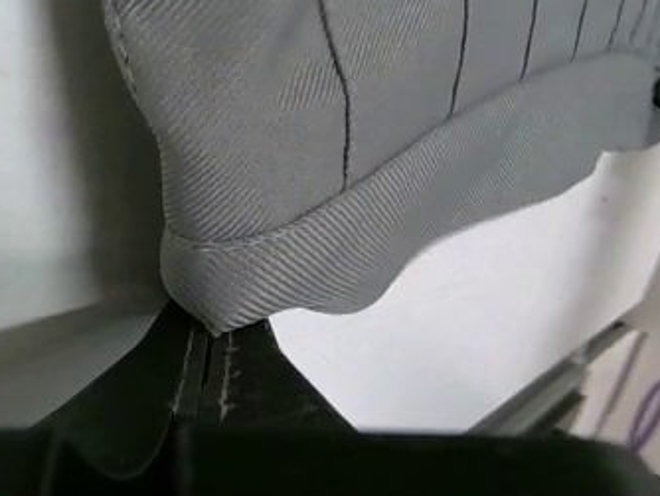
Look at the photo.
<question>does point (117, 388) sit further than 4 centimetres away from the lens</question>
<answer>Yes</answer>
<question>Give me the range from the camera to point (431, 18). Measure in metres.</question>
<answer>0.179 metres</answer>
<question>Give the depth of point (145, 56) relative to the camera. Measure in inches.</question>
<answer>4.2 inches</answer>
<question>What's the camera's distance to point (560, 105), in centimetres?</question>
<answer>27.8 centimetres</answer>
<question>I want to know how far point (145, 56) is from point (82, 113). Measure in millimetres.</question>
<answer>13 millimetres</answer>
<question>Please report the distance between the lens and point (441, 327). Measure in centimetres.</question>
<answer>29.7 centimetres</answer>
